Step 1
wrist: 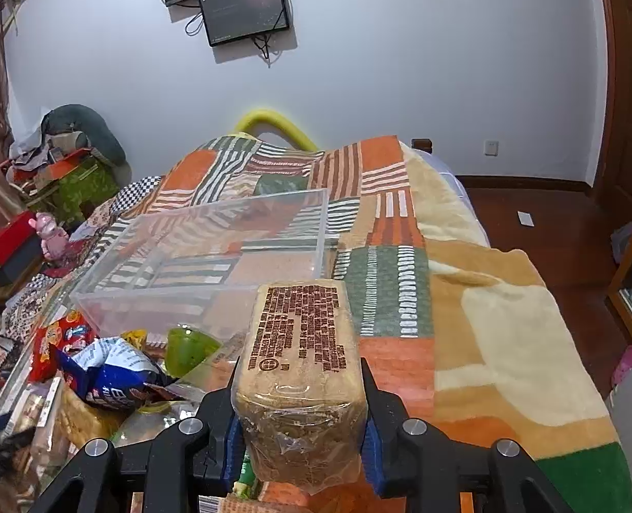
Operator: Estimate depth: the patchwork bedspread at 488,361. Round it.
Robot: It's roughly 9 inches from the lens.
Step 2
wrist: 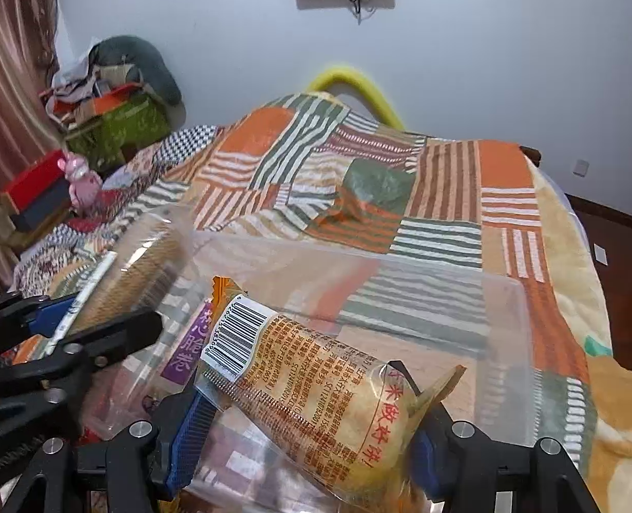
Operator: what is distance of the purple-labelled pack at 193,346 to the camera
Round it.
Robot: The depth is 8 inches.
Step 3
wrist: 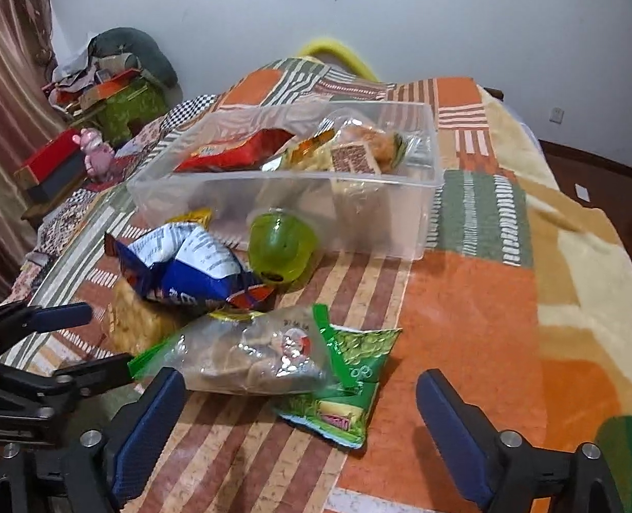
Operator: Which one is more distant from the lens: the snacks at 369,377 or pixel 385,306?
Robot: Pixel 385,306 lies farther out.
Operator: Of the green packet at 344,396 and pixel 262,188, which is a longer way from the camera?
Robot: Pixel 262,188 is more distant.
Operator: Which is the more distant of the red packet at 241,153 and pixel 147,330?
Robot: That's the red packet at 241,153.
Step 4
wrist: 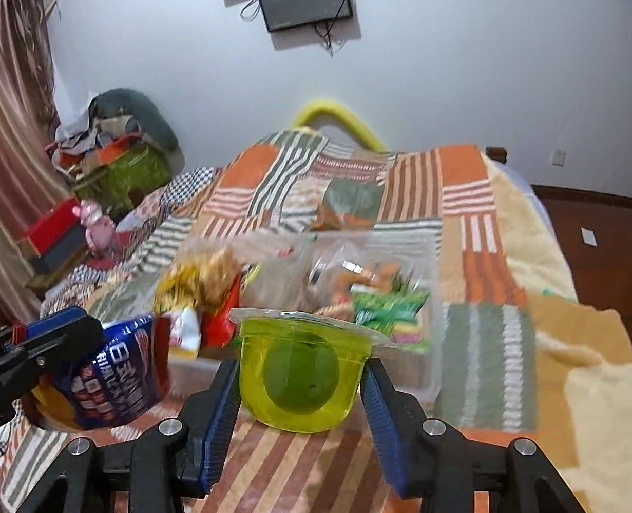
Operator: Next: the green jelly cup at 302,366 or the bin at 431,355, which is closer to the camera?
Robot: The green jelly cup, by the look of it.
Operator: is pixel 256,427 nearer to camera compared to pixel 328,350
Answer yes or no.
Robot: No
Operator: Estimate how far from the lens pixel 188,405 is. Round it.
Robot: Pixel 188,405 sits about 3 inches away.
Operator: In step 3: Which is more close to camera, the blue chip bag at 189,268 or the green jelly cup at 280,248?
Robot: The blue chip bag is closer to the camera.
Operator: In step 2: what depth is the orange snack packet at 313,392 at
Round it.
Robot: Depth: 3 inches.
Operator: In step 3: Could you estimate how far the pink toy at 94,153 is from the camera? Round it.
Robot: Estimated at 36 inches.
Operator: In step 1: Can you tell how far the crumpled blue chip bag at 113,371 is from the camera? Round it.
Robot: 6 inches.
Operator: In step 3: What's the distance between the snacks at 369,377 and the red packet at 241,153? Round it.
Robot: It's about 8 inches.
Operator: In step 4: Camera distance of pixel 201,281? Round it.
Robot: The camera is 10 inches from pixel 201,281.
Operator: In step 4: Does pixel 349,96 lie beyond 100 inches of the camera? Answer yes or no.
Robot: No
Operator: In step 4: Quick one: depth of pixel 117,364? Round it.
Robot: I'd say 5 inches.
